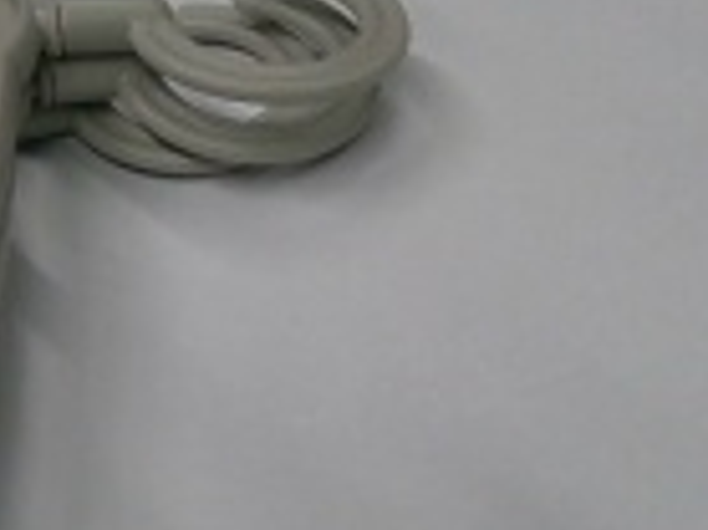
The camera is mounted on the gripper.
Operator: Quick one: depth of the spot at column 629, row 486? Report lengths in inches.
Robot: 7.8
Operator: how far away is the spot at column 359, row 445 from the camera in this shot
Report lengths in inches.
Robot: 8.0
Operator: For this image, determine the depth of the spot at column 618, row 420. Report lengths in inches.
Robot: 8.2
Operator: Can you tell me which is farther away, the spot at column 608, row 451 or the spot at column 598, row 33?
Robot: spot at column 598, row 33
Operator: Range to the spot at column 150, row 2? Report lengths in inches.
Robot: 10.1
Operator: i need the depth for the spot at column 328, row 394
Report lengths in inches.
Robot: 8.4
